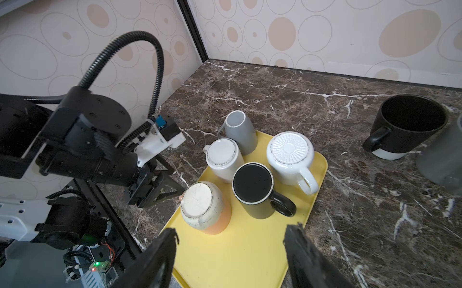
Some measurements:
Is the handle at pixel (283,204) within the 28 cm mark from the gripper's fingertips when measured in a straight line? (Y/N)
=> Y
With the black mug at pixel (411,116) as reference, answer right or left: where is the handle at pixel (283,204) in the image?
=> left
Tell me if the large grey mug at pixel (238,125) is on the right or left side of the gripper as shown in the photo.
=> right
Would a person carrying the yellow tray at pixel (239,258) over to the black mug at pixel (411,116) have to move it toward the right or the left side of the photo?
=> right
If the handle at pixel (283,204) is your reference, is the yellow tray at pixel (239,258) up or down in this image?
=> down
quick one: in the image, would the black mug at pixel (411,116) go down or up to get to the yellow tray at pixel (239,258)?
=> down
